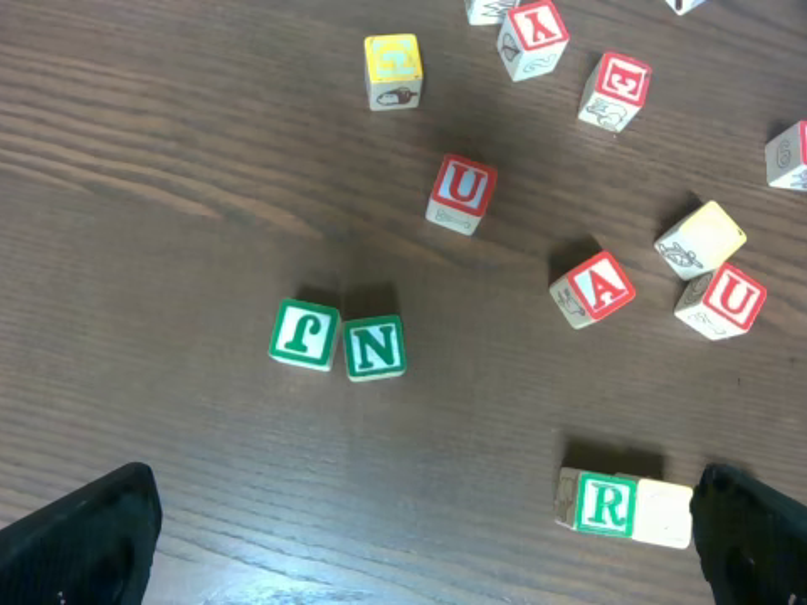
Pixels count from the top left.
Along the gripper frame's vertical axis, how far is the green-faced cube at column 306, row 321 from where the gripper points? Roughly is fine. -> Down by 2 inches
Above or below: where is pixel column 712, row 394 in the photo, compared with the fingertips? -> Above
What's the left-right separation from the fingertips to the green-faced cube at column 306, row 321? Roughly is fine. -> Left by 2 inches
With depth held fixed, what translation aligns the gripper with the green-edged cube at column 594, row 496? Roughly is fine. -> Right by 3 inches, then down by 5 inches
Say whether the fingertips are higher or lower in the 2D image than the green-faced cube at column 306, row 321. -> Lower
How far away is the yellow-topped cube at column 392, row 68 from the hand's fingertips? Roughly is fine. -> 11 inches
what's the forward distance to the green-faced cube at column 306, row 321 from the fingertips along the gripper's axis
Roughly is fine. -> 7 inches
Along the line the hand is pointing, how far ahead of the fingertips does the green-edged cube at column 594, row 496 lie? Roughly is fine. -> 5 inches
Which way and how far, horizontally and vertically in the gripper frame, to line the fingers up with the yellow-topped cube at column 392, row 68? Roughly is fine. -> Left by 1 inch, then up by 2 inches
